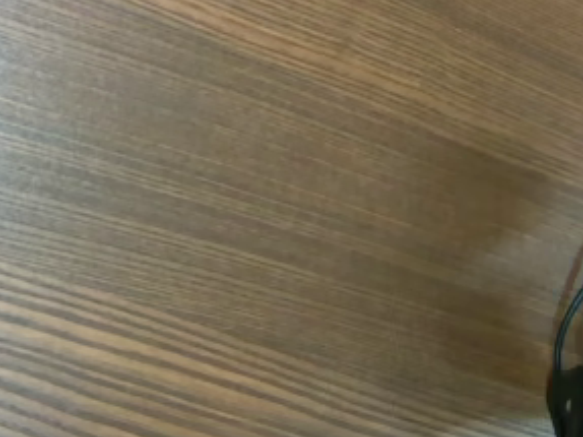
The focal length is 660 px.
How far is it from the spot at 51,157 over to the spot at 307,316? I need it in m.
roughly 0.129m
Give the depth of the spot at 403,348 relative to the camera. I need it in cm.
roughly 30.7cm
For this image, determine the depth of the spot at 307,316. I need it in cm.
roughly 29.9cm
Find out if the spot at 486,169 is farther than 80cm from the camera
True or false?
false
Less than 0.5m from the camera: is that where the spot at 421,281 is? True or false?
true
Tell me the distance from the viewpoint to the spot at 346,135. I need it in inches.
roughly 12.0in
